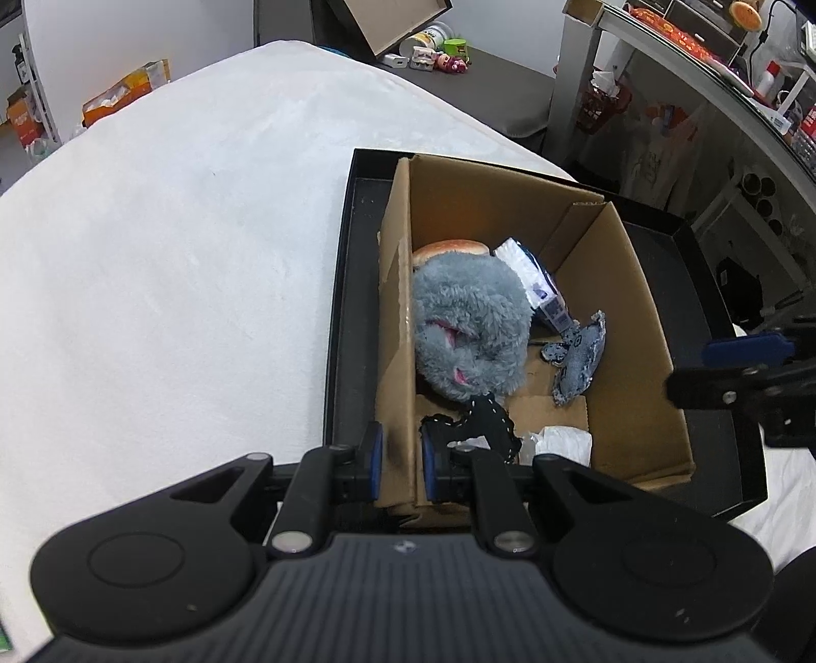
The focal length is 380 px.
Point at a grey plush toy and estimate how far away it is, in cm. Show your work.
Position in the image: (472, 307)
Endpoints: (470, 254), (475, 395)
Span in pixels = √((475 − 470)² + (395 − 254)²) = 141 px
True span ≈ 7.7 cm
Depth = focal length × true span / span in pixels = 380 × 7.7 / 141 = 20.8 cm
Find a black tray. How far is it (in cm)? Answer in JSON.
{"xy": [687, 314], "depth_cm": 33.8}
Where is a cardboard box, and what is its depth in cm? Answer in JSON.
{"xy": [440, 199], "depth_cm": 24.2}
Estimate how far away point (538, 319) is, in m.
0.24
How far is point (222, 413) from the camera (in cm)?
22.0
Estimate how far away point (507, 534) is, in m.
0.06
